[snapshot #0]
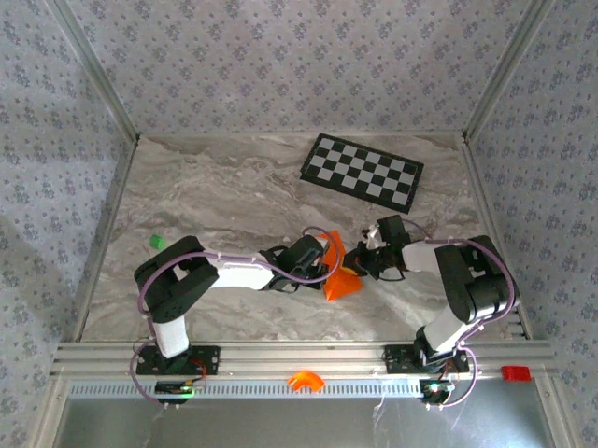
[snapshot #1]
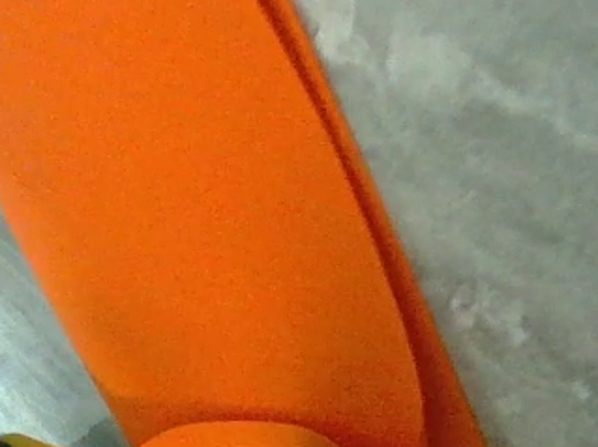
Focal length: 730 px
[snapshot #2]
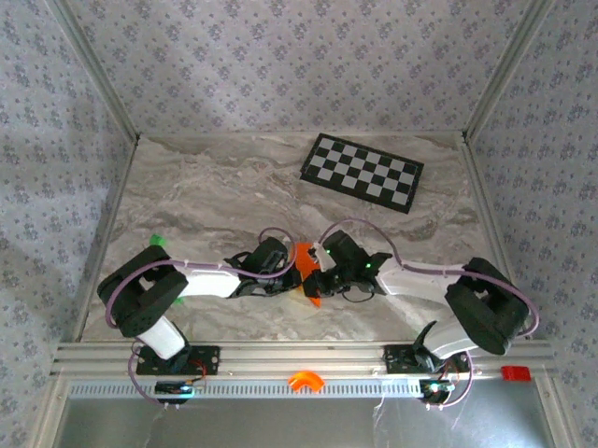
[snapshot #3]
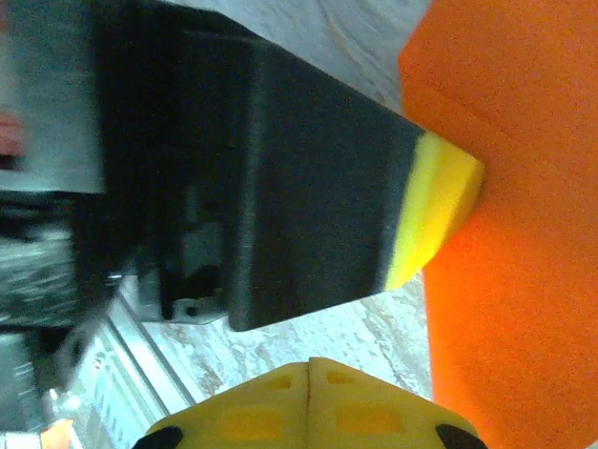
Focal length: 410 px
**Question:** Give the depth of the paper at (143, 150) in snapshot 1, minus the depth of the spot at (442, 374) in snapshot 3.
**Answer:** -1.0 inches

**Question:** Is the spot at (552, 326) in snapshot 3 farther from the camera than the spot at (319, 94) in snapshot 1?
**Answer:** yes

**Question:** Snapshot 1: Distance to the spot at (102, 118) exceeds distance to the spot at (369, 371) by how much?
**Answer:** 0.9 inches

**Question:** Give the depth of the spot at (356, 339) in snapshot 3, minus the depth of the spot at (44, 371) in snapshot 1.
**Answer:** -1.8 inches

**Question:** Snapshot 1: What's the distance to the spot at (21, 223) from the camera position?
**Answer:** 5.5 inches

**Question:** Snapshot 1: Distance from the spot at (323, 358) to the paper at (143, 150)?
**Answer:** 1.4 inches

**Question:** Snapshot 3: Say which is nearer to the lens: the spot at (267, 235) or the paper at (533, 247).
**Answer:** the spot at (267, 235)

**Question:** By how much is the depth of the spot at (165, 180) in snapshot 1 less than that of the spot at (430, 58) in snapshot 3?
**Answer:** 0.8 inches

